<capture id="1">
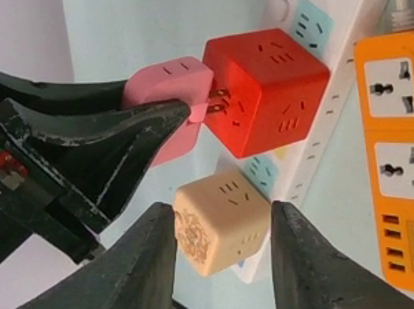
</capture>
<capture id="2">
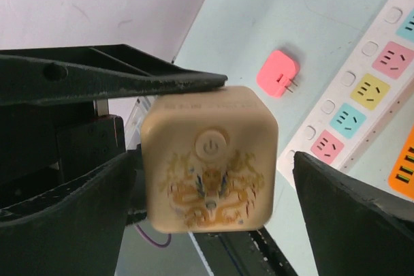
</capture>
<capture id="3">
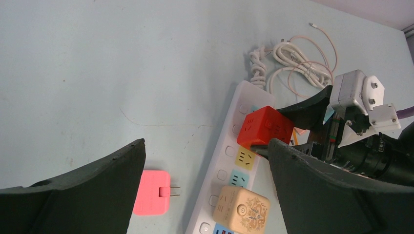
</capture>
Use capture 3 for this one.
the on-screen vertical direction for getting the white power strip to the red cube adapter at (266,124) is up
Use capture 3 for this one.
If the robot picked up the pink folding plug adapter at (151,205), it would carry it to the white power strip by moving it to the right in the frame.
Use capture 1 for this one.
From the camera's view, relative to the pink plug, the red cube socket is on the right.
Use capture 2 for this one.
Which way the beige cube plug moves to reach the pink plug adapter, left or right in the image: right.
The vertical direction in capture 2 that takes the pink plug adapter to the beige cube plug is down.
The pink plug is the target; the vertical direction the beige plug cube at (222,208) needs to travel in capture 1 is up.
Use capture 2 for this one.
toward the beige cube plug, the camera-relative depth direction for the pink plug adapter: closer
